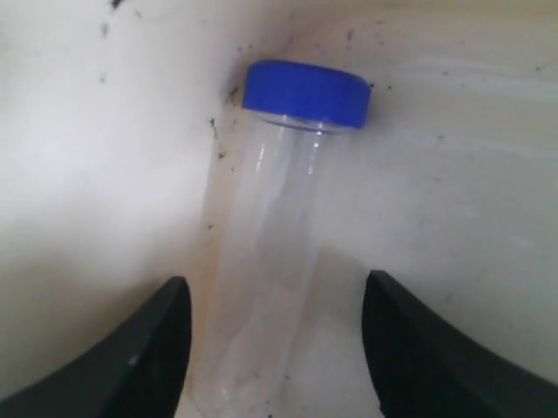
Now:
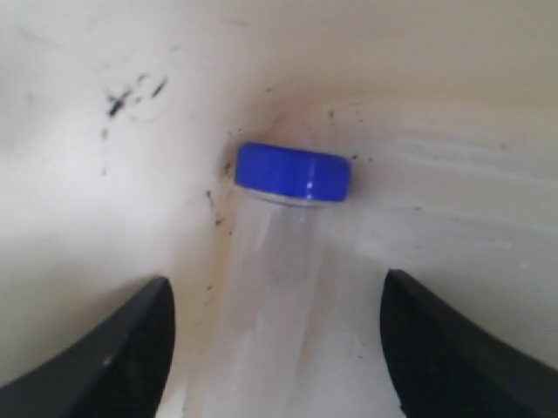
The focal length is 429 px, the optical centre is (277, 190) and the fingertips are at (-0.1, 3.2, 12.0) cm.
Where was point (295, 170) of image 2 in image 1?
[310, 88]
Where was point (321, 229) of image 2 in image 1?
[332, 161]
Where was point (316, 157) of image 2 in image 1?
[335, 74]
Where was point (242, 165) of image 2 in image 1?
[252, 84]
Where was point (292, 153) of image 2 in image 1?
[308, 69]
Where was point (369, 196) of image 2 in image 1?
[387, 127]
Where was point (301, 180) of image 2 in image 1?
[316, 101]
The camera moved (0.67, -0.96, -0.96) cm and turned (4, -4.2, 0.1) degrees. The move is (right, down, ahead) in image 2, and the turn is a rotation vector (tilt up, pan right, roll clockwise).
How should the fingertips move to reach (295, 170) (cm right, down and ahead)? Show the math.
Match in image 1: (310, 88)
Lens distortion: small
Corrected for the turn = (310, 88) rotated by (-4, 4.2, -0.1) degrees = (341, 118)
Parallax in y = 118 - 170 = -52 px
Pixels from centre = 118 - 190 = -72 px
Depth = (focal length * move down - pixels from centre * move ahead) / parallax = (429 * (-0.96) - (-72) * (-0.96)) / (-52) = (-411.84 - 69.12) / (-52) = -480.96 / (-52) = 9.2 cm
Right of the camera = (x - centre x) * depth / focal length = (295 - 277) * 9.2 / 429 = 0.4 cm
Down from the camera = (y - centre y) * depth / focal length = (170 - 190) * 9.2 / 429 = -0.4 cm
From the fingertips = (right, down, depth) - fingertips = (0.4, -0.4, 9.2) - (-0.1, 3.2, 12.0) = (0.5, -3.6, -2.8) cm
Would the fingertips close on that exact spot? no
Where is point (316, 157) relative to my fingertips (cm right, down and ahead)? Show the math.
Match in image 1: (335, 74)
Lens distortion: small
Corrected for the turn = (335, 74) rotated by (-4, 4.2, -0.1) degrees = (366, 104)
Parallax in y = 104 - 157 = -53 px
Pixels from centre = 104 - 190 = -86 px
Depth = (focal length * move down - pixels from centre * move ahead) / parallax = (429 * (-0.96) - (-86) * (-0.96)) / (-53) = (-411.84 - 82.56) / (-53) = -494.4 / (-53) = 9.3 cm
Right of the camera = (x - centre x) * depth / focal length = (316 - 277) * 9.3 / 429 = 0.8 cm
Down from the camera = (y - centre y) * depth / focal length = (157 - 190) * 9.3 / 429 = -0.7 cm
From the fingertips = (right, down, depth) - fingertips = (0.8, -0.7, 9.3) - (-0.1, 3.2, 12.0) = (0.9, -3.9, -2.7) cm
Would the fingertips close on that exact spot? no
